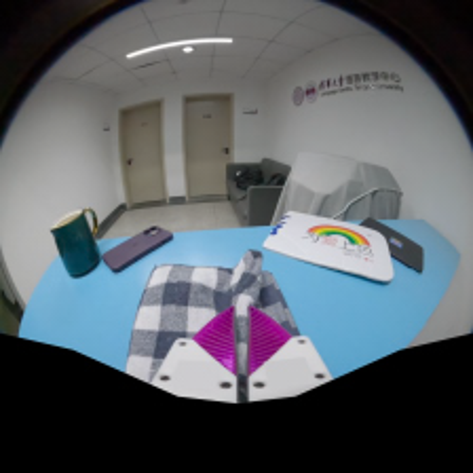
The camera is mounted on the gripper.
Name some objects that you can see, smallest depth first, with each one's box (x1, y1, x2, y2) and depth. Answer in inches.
purple smartphone: [103, 226, 173, 272]; 13.0 in
white rainbow notebook: [264, 211, 393, 283]; 15.1 in
gray fabric cover: [272, 152, 401, 224]; 31.4 in
gray sofa: [226, 158, 291, 226]; 68.5 in
black bag: [266, 173, 285, 186]; 86.0 in
black bag: [234, 167, 264, 190]; 105.0 in
beige door: [186, 97, 232, 198]; 119.7 in
beige door: [122, 103, 165, 205]; 125.1 in

